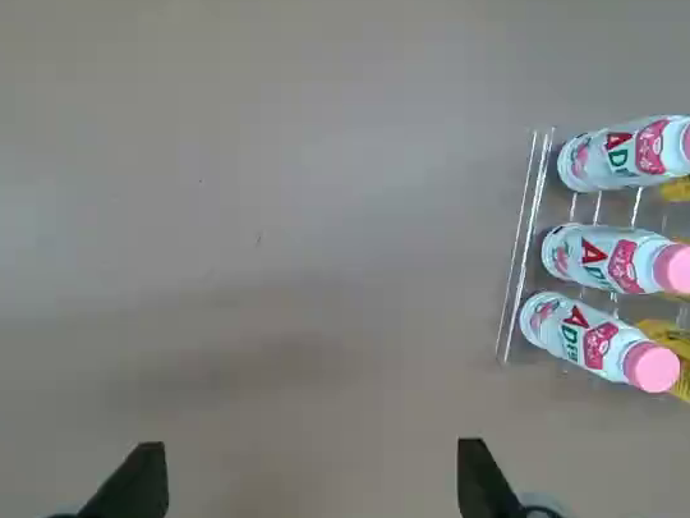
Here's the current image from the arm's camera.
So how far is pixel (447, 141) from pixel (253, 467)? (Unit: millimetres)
480 millimetres
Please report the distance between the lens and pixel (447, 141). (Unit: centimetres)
60.1 centimetres
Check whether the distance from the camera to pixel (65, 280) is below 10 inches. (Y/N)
N
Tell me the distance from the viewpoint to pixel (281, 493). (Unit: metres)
0.638 metres
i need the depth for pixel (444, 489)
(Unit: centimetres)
64.2 centimetres
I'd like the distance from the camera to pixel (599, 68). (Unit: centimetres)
59.6 centimetres
